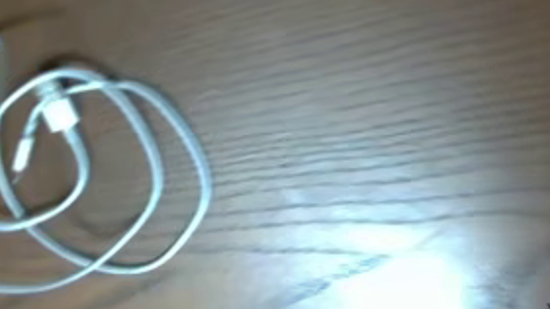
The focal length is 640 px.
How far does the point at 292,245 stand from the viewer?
0.305 m

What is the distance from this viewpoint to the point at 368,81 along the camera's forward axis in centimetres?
27.0

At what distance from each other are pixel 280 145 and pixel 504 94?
0.095m

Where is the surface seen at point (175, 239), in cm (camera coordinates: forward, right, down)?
(31.6, -5.0, 4.2)

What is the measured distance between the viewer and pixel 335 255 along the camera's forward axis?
303 millimetres

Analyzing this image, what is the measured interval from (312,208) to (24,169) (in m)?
0.148

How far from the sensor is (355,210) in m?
0.293

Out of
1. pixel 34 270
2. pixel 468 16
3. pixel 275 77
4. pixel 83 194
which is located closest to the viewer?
pixel 468 16

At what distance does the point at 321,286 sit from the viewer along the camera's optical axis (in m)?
0.310

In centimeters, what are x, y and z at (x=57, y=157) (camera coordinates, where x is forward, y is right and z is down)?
(31.2, -10.9, 0.1)

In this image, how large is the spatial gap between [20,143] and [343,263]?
16.7 cm

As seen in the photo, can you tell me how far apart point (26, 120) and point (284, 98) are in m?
0.132

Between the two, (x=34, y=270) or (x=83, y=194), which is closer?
(x=83, y=194)

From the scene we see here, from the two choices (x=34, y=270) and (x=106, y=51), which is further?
(x=34, y=270)

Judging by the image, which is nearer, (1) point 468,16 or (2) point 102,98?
(1) point 468,16

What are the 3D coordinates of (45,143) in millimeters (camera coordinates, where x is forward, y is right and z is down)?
(311, -115, -5)

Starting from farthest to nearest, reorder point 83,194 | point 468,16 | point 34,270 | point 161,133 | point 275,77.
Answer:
point 34,270
point 83,194
point 161,133
point 275,77
point 468,16

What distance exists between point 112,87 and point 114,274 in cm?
10.4

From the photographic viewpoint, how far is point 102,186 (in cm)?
31.3

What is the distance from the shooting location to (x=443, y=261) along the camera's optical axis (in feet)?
0.965

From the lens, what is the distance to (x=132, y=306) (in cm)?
33.7

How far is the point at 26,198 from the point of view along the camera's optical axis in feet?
1.063

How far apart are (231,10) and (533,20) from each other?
0.119m
